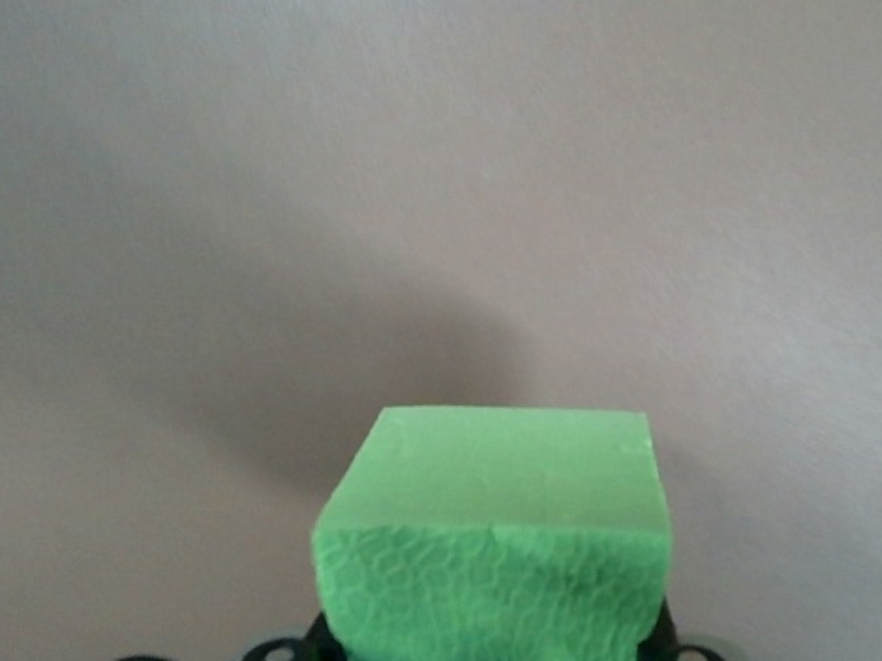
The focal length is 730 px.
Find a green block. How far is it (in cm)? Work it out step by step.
Location: (492, 541)
Opposite edges: (319, 597), (663, 597)
Apparent size = 663 - 319 = 344 px
True size: about 5.5 cm
Depth = focal length * true size / apparent size = 730 * 5.5 / 344 = 11.7 cm
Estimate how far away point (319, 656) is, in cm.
11.3
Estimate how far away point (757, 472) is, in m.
0.241
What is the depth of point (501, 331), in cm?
22.8
